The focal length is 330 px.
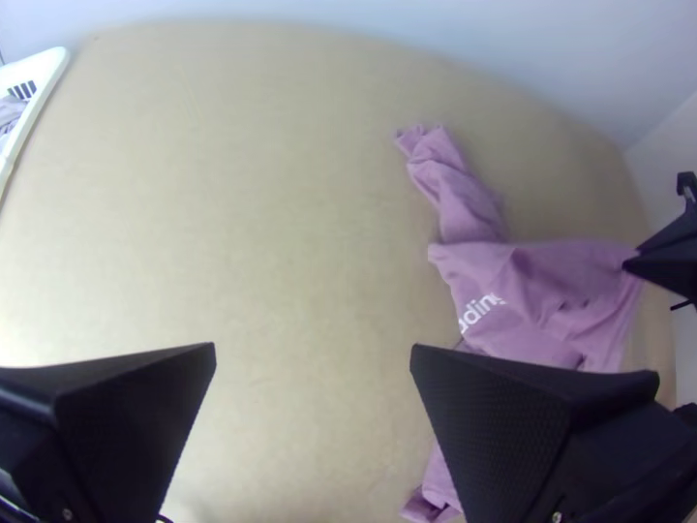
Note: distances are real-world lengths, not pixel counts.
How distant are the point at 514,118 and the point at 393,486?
56.8cm

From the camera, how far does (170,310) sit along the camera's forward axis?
245 mm

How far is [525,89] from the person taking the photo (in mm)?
646

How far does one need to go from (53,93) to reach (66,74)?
0.043 metres

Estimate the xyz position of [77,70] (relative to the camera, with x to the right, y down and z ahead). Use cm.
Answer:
(-37.0, -27.8, 29.5)

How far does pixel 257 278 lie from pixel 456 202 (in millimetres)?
206

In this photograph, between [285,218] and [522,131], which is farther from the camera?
[522,131]

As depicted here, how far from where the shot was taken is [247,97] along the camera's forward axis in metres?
0.343

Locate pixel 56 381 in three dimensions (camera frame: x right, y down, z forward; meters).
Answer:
(-0.051, 0.022, 0.040)

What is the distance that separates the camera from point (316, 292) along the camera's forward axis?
0.942 ft

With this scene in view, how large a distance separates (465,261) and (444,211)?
0.208ft

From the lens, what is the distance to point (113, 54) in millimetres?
319

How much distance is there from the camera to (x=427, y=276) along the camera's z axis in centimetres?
32.5

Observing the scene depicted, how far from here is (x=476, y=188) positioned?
347mm

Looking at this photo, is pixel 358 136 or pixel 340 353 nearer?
pixel 340 353

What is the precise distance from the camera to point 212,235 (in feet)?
0.910

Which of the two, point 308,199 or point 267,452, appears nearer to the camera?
point 267,452
